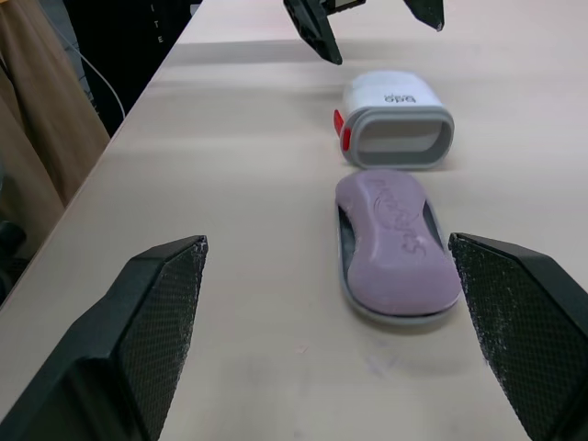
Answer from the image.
Is it more than 3.7 inches from the camera to the shallow grey tray at (344, 241)? True or false?
Answer: True
Tell me the distance from the camera to the point at (163, 364). Use inches. Digits only.
Answer: 2.8
Calculate the distance from the shallow grey tray at (344, 241) to the point at (152, 363). Use inches. Digits only.
Answer: 5.3
So which is further, the point at (152, 363) or the point at (325, 145)?
Answer: point at (325, 145)
